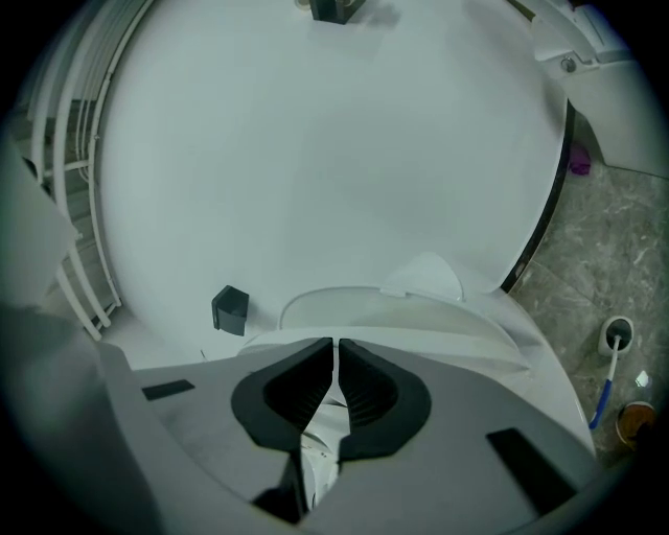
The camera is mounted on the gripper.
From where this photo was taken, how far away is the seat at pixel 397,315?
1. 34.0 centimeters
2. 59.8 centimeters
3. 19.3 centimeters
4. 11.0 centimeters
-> 3
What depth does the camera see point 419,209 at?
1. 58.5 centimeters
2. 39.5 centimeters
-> 2
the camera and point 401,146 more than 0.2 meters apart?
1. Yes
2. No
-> 1
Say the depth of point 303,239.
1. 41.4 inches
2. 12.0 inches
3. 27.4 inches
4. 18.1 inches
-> 4
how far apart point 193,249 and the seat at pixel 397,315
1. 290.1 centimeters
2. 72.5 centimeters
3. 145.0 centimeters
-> 2
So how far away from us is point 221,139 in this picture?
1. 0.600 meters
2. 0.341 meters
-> 2
